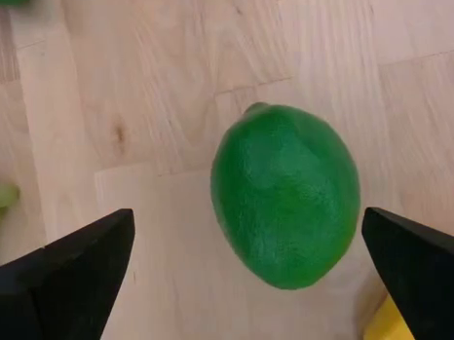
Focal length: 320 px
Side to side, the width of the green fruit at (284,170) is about 7.2 centimetres.
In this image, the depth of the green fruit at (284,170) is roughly 12.5 centimetres.
